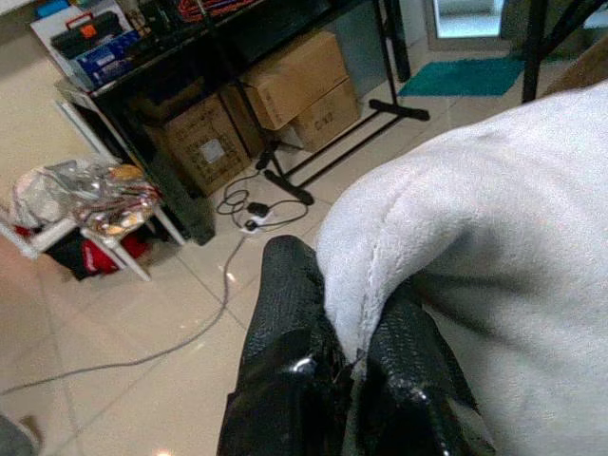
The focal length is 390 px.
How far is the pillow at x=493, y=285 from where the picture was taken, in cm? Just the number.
8.2
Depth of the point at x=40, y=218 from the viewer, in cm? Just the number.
154.3
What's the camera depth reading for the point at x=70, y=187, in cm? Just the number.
126.7
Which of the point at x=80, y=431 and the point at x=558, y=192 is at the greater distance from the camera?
point at x=80, y=431
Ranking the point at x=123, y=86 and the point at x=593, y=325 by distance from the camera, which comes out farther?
point at x=123, y=86
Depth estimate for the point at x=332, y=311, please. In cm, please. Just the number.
6.6
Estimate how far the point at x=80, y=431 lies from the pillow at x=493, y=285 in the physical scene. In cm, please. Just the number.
136.6
